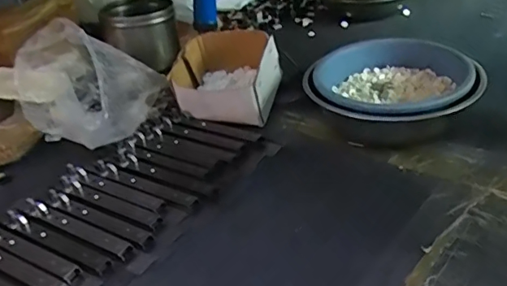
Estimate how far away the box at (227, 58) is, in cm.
75.5
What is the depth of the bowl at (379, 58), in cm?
67.1
